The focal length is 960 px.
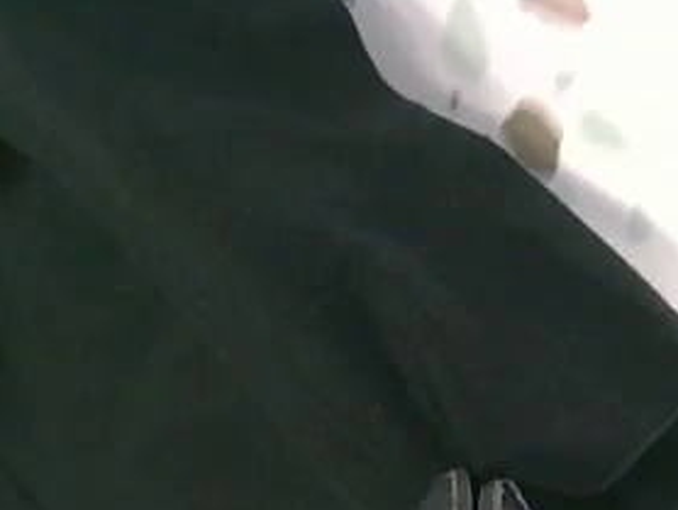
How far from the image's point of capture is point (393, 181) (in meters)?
0.228

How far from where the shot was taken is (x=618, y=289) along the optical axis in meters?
0.220

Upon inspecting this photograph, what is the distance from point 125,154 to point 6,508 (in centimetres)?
18.9

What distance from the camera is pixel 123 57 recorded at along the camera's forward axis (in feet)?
0.774

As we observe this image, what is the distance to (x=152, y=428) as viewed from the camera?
333 millimetres

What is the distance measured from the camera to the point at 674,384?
21.1 cm

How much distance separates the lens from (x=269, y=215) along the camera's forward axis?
21.8cm

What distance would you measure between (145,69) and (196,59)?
1.2 cm

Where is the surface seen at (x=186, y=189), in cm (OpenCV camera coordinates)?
(-3.3, -1.4, 22.4)

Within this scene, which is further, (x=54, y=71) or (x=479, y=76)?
(x=479, y=76)

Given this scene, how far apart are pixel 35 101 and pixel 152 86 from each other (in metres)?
0.028

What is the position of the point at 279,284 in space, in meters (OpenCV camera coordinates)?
(-0.012, 0.007, 0.212)

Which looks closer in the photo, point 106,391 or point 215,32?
point 215,32

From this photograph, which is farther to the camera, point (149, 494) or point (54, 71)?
point (149, 494)

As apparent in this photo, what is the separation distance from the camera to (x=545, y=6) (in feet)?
0.873

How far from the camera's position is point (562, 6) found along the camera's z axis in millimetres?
264

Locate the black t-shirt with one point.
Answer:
(174, 267)

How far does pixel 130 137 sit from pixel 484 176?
0.082 meters
